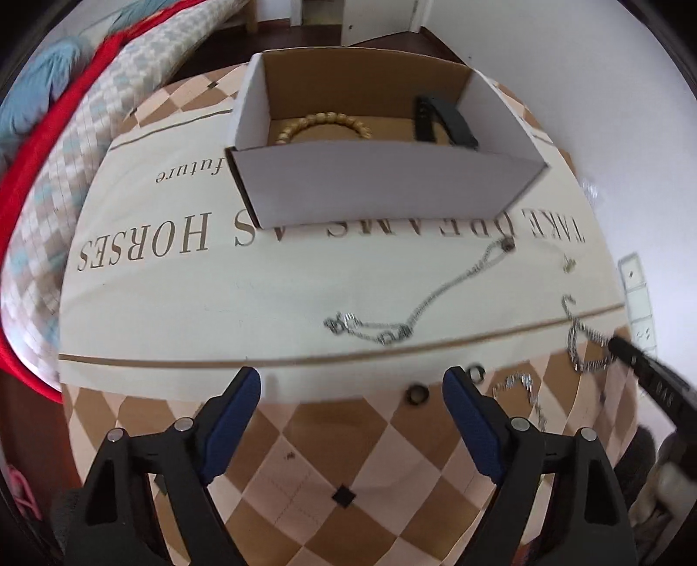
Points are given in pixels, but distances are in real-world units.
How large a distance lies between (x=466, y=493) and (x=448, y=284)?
0.141 meters

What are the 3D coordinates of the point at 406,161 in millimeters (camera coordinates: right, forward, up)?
(27, 116, 65)

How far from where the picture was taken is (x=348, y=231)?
16.6 cm

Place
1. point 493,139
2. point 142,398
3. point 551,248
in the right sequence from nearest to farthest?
point 142,398 → point 493,139 → point 551,248

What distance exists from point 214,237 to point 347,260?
9.0 cm

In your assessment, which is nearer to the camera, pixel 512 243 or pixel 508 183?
pixel 508 183

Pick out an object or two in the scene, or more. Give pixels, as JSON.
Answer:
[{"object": "beaded bracelet", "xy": [325, 124]}]

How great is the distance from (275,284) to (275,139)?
0.404ft

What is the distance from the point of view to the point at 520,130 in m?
0.126

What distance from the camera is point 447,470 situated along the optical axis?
0.131 m

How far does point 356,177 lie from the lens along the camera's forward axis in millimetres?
125

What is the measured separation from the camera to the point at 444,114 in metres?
0.142

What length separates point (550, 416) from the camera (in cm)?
14.4

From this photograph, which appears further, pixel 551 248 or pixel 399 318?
pixel 551 248

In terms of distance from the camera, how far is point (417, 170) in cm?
12.3

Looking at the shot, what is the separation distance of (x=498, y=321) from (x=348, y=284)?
0.340ft

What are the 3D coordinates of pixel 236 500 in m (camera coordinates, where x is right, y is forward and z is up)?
(-0.068, 0.113, -0.122)

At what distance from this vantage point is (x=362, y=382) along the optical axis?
0.465 ft
